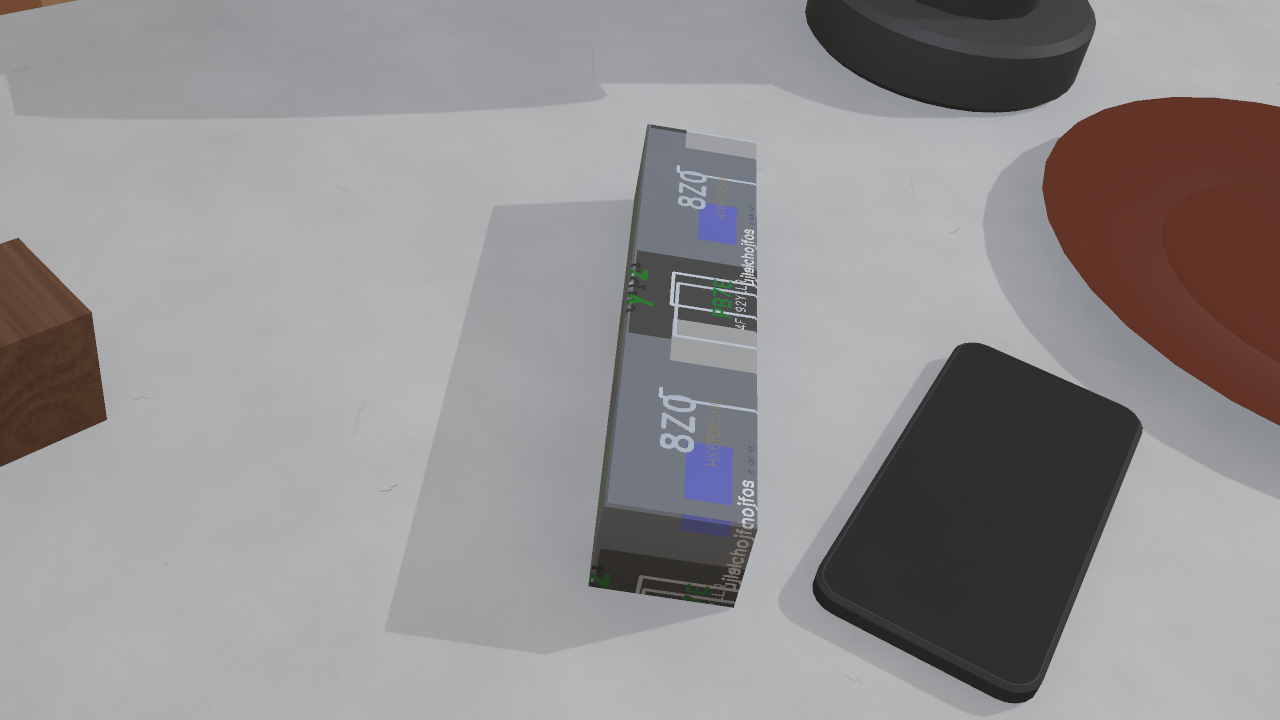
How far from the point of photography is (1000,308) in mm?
534

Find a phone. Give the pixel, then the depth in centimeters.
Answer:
(983,521), 43.2 centimeters

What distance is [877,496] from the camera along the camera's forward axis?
43.4 centimetres

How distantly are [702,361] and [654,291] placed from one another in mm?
36

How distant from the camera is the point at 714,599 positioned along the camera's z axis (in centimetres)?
39.9

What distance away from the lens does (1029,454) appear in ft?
1.508

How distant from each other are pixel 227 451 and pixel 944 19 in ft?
1.297

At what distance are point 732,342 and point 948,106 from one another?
0.265 m

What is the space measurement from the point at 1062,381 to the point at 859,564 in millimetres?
130

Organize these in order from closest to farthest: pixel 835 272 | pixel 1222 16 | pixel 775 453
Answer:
pixel 775 453, pixel 835 272, pixel 1222 16

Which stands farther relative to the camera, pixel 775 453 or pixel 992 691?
pixel 775 453

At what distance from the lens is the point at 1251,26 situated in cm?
77.6

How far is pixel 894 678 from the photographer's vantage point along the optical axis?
1.283 ft

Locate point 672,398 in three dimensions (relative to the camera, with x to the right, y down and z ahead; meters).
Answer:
(0.010, 0.012, 0.413)

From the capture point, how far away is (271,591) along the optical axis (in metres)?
0.381

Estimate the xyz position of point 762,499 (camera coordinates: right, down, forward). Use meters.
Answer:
(0.039, 0.044, 0.437)

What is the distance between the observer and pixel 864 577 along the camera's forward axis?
0.407m

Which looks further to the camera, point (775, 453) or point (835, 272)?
point (835, 272)
